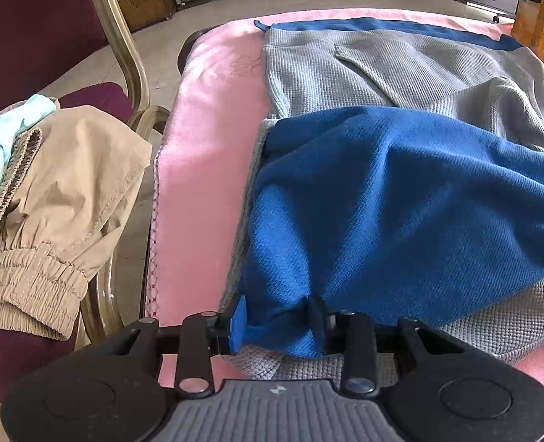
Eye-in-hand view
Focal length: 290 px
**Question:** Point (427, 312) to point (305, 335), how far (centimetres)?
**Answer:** 6.7 cm

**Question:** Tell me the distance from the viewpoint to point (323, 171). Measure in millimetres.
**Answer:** 158 mm

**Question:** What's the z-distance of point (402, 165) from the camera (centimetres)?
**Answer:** 14.6 cm

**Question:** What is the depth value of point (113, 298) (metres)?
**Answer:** 0.183 m

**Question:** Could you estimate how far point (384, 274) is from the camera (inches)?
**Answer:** 5.5 in

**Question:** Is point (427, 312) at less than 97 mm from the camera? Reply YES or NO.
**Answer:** NO

